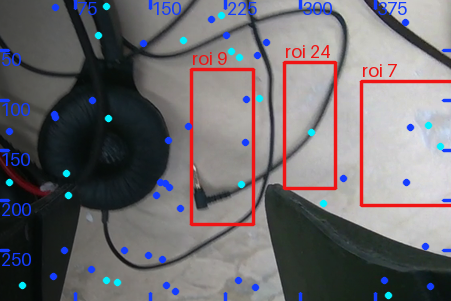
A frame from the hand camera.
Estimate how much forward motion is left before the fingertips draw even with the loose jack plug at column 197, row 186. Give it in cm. 4.1 centimetres
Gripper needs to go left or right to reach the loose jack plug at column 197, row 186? Right
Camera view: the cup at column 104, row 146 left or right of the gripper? Left
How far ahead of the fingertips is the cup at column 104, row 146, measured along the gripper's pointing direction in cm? 3.3 centimetres
